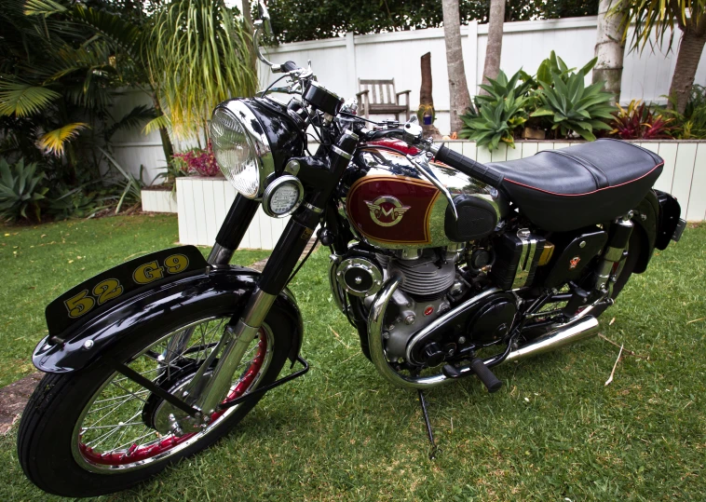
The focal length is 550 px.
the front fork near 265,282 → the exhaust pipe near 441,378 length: 0.55 metres
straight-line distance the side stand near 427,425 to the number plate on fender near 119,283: 0.82 metres
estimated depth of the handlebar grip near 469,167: 1.22 metres
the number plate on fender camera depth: 1.17 metres
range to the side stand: 1.40 metres
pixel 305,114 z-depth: 1.13 metres
